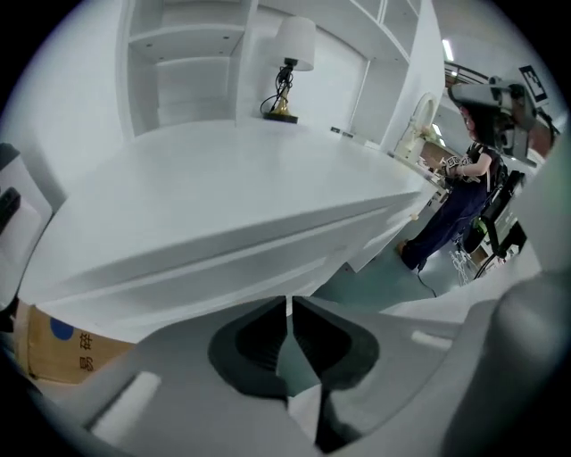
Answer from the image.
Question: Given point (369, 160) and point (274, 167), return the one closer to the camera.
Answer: Point (274, 167)

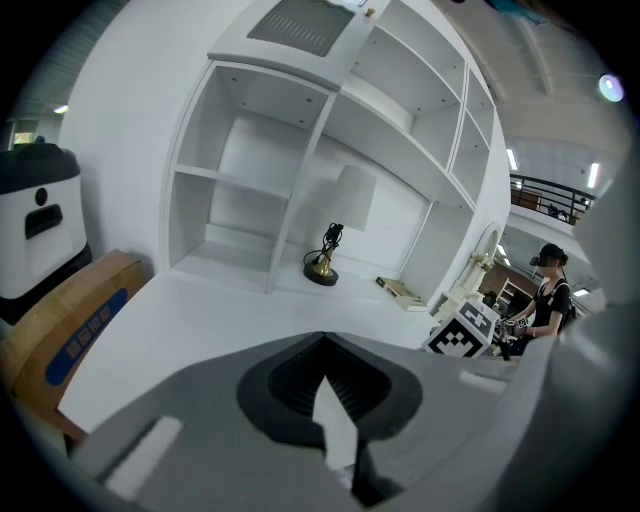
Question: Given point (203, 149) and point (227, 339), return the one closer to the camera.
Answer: Point (227, 339)

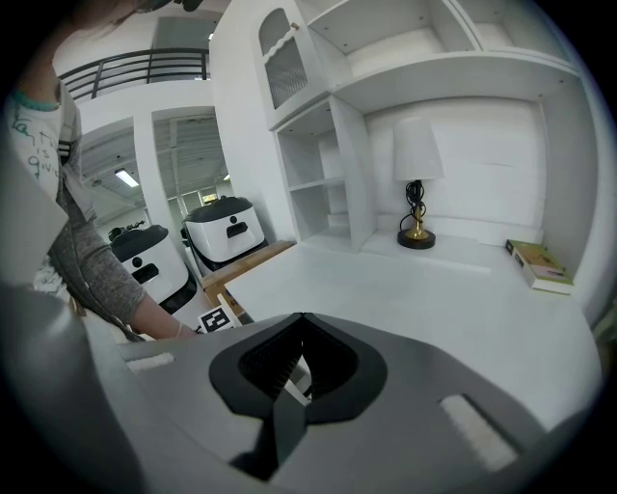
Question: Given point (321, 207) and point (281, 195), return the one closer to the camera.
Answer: Point (321, 207)

